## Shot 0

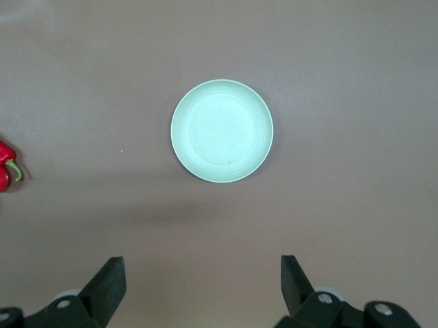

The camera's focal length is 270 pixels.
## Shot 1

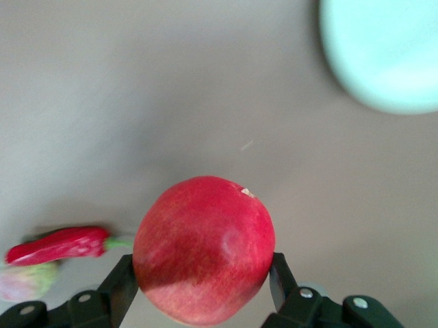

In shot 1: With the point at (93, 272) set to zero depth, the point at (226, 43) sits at -6.9 inches.
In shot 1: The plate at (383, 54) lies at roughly 10.2 inches from the camera.
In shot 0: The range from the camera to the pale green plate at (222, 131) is 23.5 inches.
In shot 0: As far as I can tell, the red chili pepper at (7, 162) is 23.9 inches from the camera.
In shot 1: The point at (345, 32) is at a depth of 9.7 inches.
